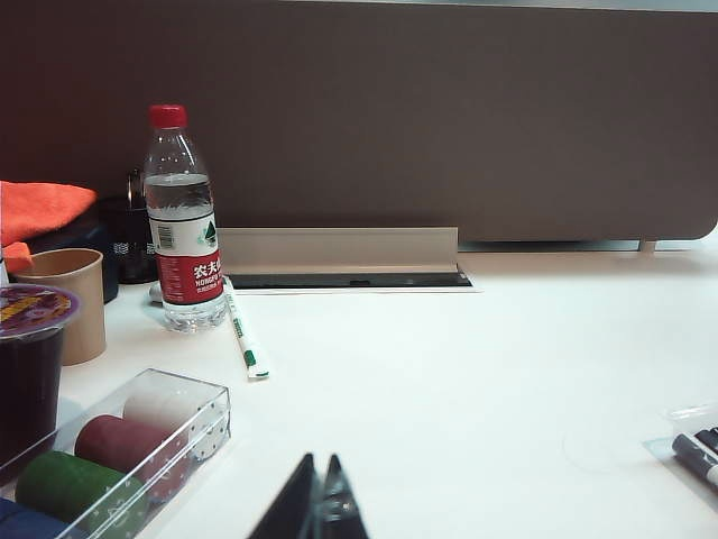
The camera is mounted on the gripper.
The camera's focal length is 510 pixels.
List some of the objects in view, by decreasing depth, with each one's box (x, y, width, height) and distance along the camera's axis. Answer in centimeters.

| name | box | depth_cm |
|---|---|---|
| black mesh pen holder | [99, 197, 59, 87] | 66.5 |
| orange cloth | [0, 181, 96, 91] | 56.9 |
| plastic water bottle | [145, 104, 80, 228] | 49.1 |
| brown paper cup | [15, 248, 92, 117] | 45.9 |
| black marker | [672, 433, 46, 53] | 35.9 |
| white thread spool | [123, 390, 105, 70] | 35.5 |
| maroon thread spool | [75, 415, 116, 87] | 32.4 |
| dark plastic cup | [0, 284, 80, 201] | 32.0 |
| clear plastic box | [0, 369, 230, 170] | 30.4 |
| green thread spool | [16, 451, 132, 88] | 28.9 |

